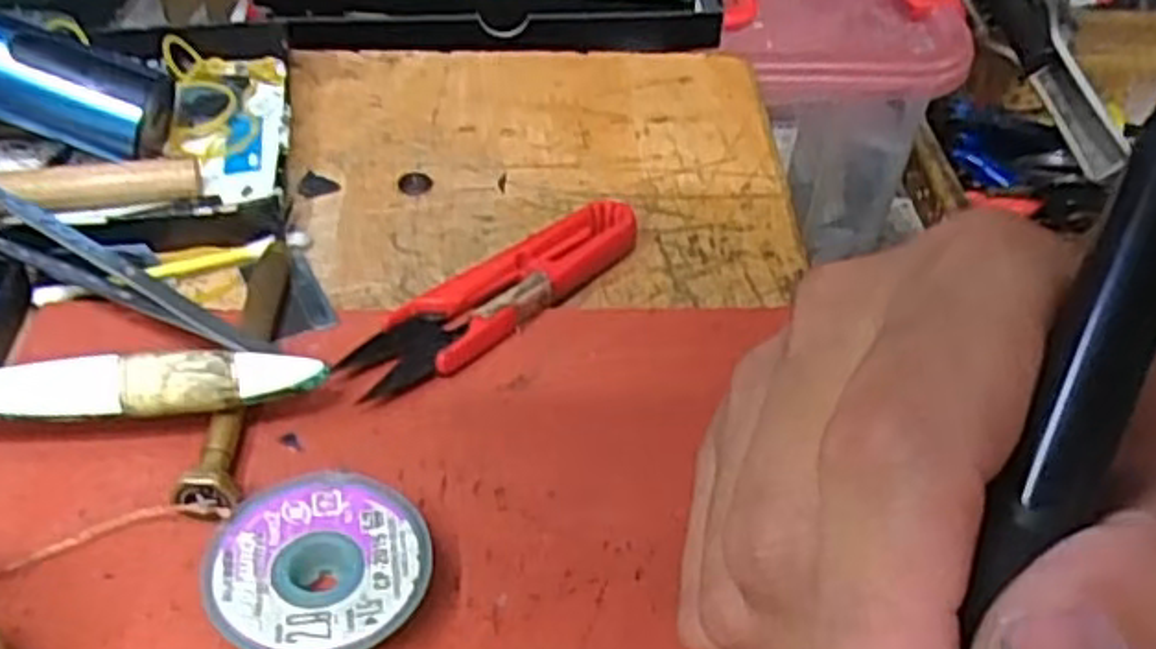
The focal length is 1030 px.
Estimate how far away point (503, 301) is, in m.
0.27
